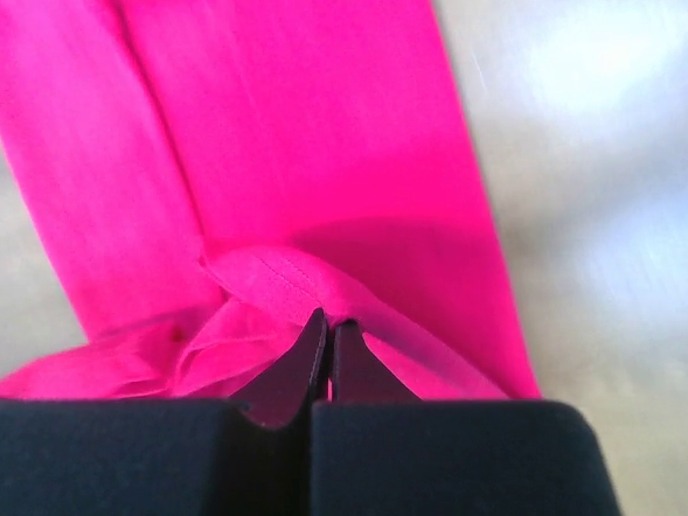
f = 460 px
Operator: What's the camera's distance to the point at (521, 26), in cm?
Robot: Depth: 17.4 cm.
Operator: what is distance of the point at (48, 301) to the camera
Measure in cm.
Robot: I'd estimate 30.2 cm.
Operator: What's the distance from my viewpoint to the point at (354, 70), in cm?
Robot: Its depth is about 19.7 cm.
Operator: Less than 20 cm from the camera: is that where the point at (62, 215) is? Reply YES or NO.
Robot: NO
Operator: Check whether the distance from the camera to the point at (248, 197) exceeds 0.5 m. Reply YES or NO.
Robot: NO
